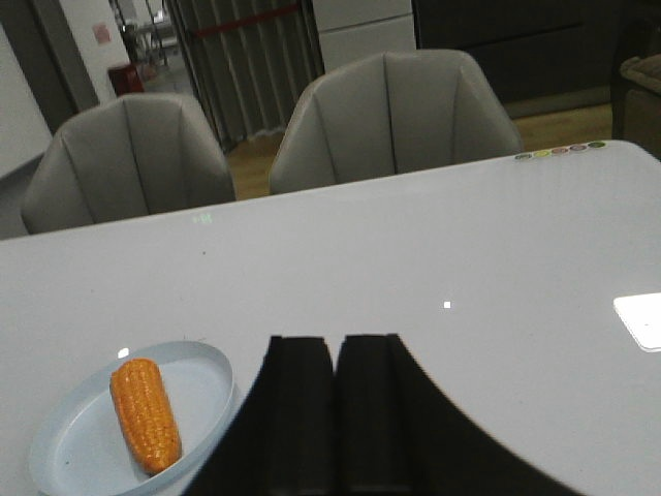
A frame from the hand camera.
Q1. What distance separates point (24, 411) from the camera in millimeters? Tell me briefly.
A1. Depth: 532 millimetres.

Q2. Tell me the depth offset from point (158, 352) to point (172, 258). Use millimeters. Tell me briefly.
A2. 230 millimetres, approximately.

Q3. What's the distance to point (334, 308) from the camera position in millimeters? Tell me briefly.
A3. The depth is 582 millimetres.

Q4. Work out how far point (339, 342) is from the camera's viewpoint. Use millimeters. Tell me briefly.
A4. I'd say 526 millimetres.

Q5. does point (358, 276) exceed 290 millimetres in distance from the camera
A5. Yep

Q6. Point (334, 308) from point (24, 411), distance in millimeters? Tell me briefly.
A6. About 341 millimetres, straight-line.

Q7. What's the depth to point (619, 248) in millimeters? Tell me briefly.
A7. Roughly 576 millimetres.

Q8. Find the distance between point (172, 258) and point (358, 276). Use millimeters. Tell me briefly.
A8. Roughly 314 millimetres.

